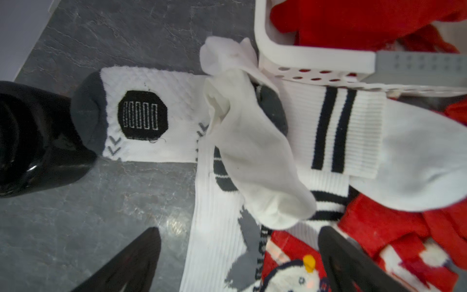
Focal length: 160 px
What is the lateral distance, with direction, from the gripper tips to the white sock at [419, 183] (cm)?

My estimate is 14.0 centimetres right.

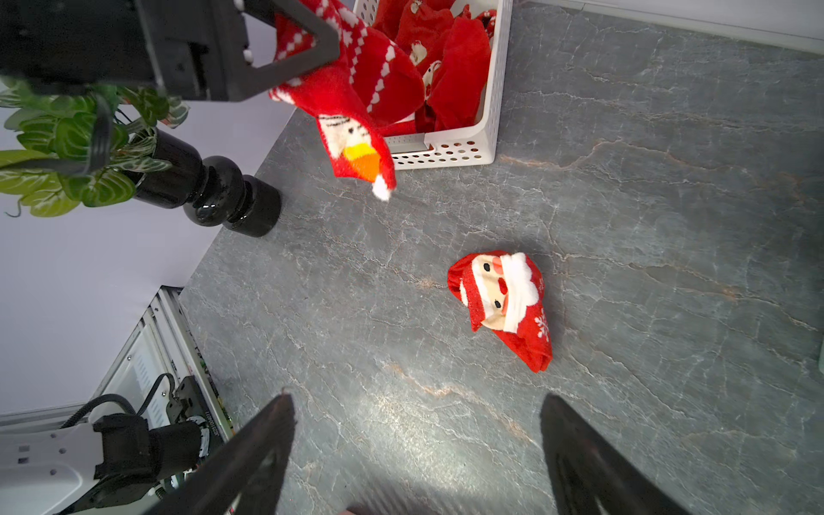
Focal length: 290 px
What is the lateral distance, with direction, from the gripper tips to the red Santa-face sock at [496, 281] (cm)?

My estimate is 7.9 centimetres right.

